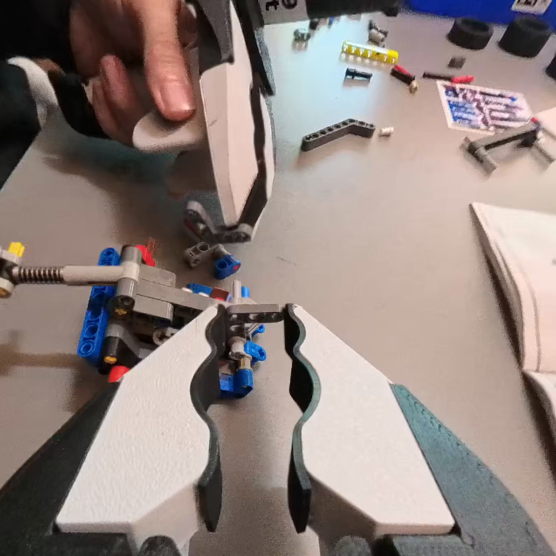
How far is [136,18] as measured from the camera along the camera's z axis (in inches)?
7.73

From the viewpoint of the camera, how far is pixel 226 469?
14.7cm

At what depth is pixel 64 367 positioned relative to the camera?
0.17 m

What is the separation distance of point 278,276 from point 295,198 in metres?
0.07

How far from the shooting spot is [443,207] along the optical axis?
11.32 inches

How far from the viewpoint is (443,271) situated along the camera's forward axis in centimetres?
24.6

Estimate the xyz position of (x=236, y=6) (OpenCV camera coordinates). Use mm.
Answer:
(-21, -124, 203)

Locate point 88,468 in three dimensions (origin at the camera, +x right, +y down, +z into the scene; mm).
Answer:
(-36, 37, 64)

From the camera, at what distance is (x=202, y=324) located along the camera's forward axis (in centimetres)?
11.6

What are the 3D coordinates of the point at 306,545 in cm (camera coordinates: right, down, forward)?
(1.1, 10.7, 13.3)

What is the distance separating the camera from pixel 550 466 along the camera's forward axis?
0.563 feet

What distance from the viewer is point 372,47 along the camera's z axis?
0.42 m

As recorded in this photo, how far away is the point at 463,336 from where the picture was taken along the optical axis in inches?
8.44
